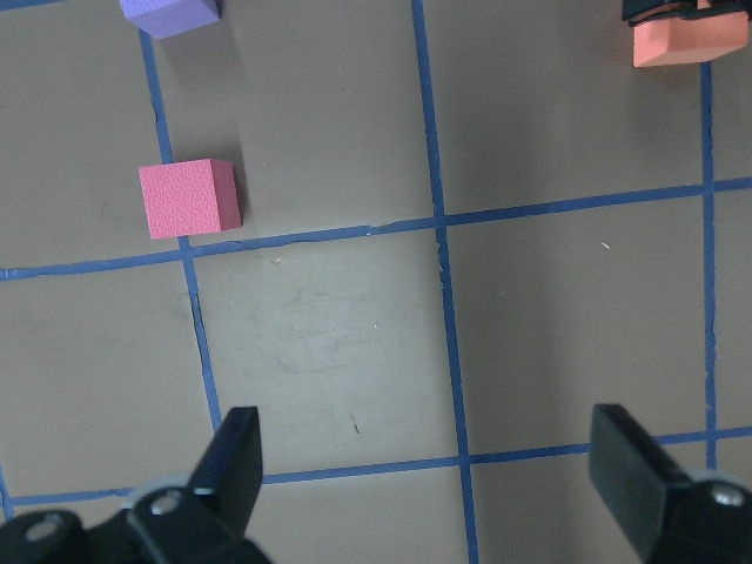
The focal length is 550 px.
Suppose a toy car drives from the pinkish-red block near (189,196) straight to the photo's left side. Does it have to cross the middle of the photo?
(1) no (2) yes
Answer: 1
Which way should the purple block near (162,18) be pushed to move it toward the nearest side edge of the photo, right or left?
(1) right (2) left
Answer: 2
